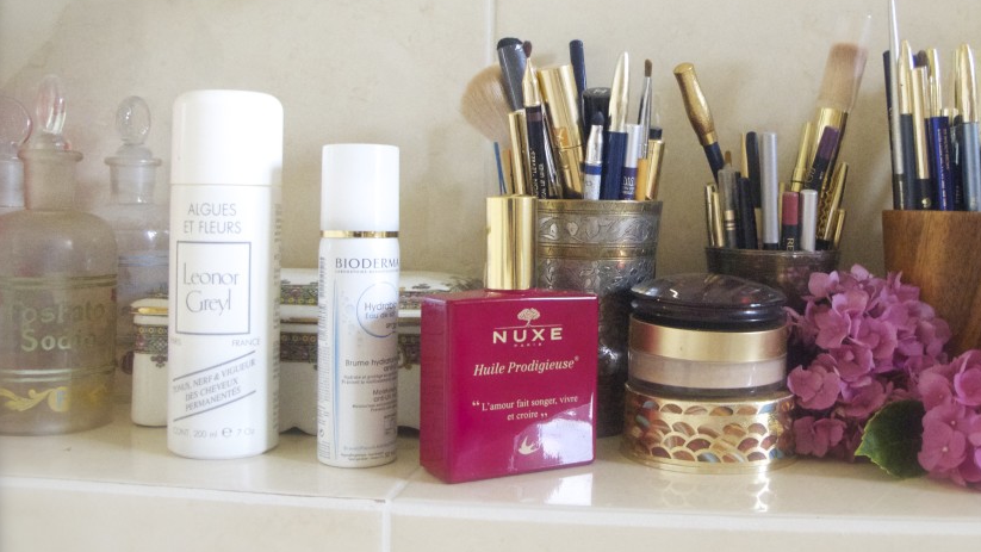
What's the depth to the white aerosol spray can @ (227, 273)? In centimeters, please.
roughly 42.9 cm
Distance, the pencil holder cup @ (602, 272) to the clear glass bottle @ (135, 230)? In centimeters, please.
roughly 24.9 cm
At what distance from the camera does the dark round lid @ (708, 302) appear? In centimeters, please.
roughly 42.5 cm
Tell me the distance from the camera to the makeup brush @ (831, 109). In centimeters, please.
roughly 50.3 cm
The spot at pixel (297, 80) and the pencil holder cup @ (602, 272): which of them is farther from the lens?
the spot at pixel (297, 80)
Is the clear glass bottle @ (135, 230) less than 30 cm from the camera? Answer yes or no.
no
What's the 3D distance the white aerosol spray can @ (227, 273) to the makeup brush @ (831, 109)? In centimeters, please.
roughly 29.1 cm
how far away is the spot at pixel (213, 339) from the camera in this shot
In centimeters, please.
roughly 42.8 cm
